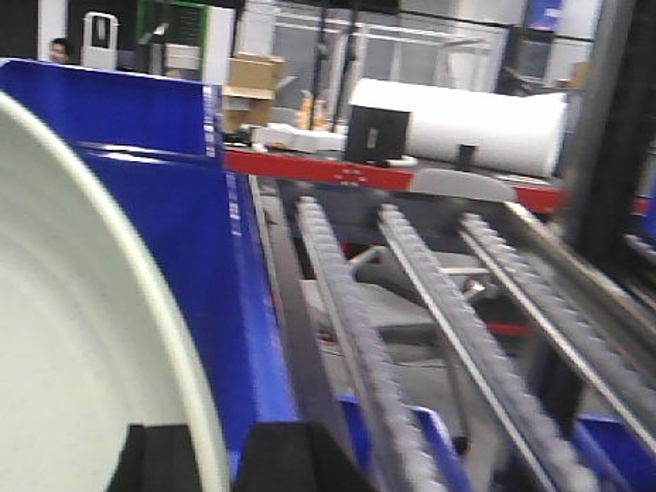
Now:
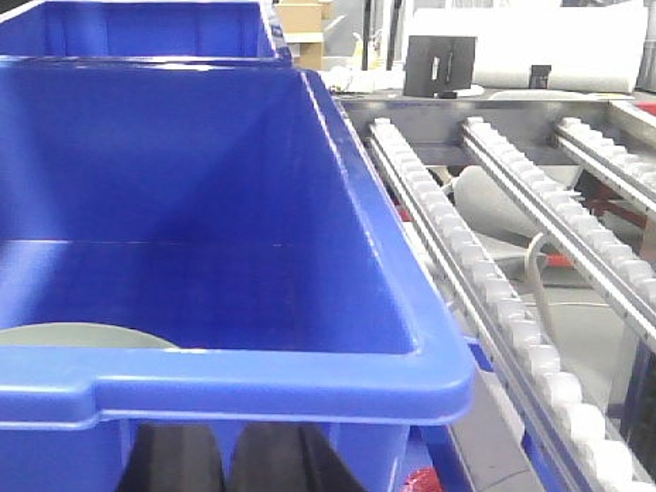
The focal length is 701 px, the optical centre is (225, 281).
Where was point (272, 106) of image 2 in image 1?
[203, 200]
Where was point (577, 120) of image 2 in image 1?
[476, 216]
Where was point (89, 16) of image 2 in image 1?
[51, 81]
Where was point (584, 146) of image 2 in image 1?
[479, 241]
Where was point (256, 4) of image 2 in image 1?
[204, 86]
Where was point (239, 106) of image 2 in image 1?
[176, 197]
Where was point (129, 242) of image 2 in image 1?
hidden
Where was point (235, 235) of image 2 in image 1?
hidden
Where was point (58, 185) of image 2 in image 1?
hidden
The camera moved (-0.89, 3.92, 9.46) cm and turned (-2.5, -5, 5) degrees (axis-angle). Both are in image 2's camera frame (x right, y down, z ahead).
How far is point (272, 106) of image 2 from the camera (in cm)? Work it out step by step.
In image 1: (203, 200)
Lens distortion: small
Corrected for the turn = (203, 200) rotated by (2.5, 5, -5) degrees = (256, 168)
Parallax in y = 168 - 106 = 62 px
Pixels from centre = 168 - 281 = -113 px
Depth = (focal length · move down - pixels from centre · move ahead) / parallax = (701 · 3.92 - (-113) · 9.46) / 62 = (2747.92 - (-1068.98)) / 62 = 3816.9 / 62 = 61.6 cm
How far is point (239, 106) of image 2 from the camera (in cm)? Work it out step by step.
In image 1: (176, 197)
Lens distortion: small
Corrected for the turn = (176, 197) rotated by (2.5, 5, -5) degrees = (229, 168)
Parallax in y = 168 - 106 = 62 px
Pixels from centre = 168 - 281 = -113 px
Depth = (focal length · move down - pixels from centre · move ahead) / parallax = (701 · 3.92 - (-113) · 9.46) / 62 = (2747.92 - (-1068.98)) / 62 = 3816.9 / 62 = 61.6 cm
